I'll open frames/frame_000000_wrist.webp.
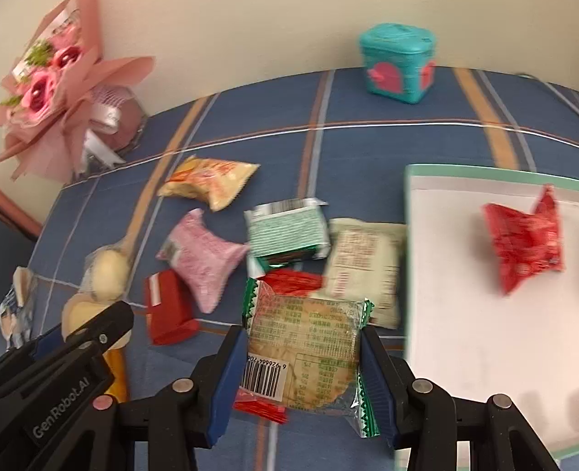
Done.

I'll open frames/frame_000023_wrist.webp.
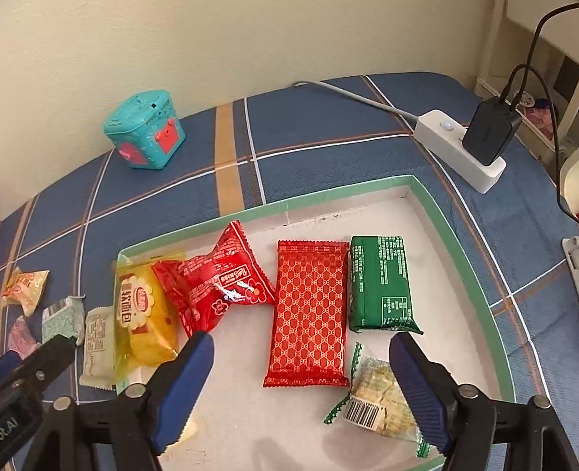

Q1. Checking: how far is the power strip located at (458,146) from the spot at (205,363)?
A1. 310 mm

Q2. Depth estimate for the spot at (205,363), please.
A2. 94 mm

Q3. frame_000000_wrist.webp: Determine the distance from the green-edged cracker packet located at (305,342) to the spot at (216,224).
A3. 201 mm

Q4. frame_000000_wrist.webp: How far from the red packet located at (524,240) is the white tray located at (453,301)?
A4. 71 mm

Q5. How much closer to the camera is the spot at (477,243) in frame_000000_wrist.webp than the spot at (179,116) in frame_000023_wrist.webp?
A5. 201 mm

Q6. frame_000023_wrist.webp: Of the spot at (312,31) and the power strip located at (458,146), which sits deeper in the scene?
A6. The spot at (312,31)

